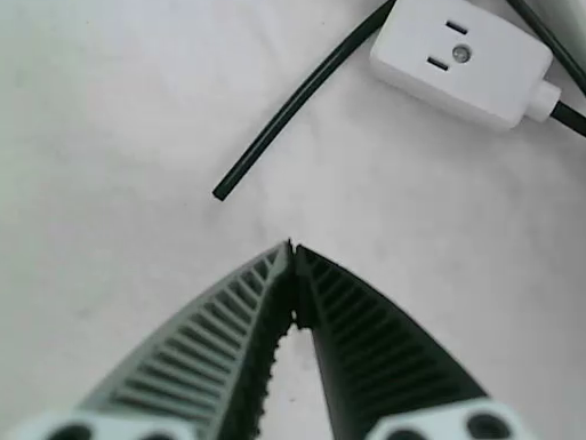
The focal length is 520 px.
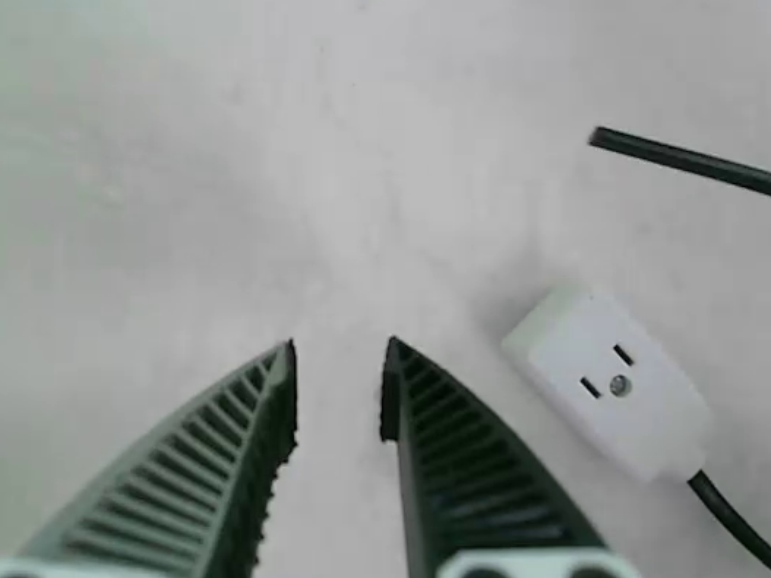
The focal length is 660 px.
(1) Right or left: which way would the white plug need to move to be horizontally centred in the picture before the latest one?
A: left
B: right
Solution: A
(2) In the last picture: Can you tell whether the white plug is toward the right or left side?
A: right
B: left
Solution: A
